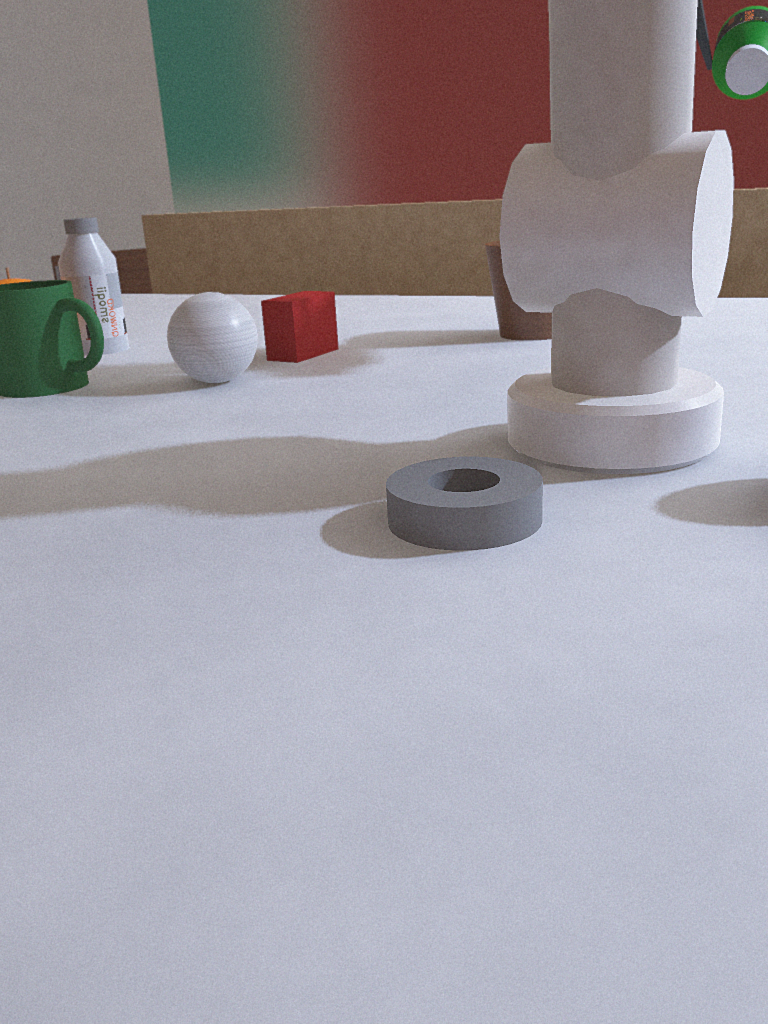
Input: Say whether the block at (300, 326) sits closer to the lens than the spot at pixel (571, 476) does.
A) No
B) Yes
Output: A)
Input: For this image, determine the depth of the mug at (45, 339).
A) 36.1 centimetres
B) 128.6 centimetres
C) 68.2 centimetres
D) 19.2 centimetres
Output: C)
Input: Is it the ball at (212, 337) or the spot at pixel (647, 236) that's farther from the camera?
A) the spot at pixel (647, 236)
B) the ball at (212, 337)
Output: B)
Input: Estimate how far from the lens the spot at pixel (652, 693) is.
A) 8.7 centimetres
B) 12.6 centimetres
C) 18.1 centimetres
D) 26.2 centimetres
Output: D)
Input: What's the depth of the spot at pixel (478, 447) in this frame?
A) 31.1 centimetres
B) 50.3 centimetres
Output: B)
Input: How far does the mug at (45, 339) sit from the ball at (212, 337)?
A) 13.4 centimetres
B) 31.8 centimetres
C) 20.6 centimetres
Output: A)
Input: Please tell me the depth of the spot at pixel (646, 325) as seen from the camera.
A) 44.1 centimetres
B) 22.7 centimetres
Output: A)
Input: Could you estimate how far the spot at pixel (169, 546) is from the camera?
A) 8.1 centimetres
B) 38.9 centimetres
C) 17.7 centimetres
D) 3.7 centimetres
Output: B)
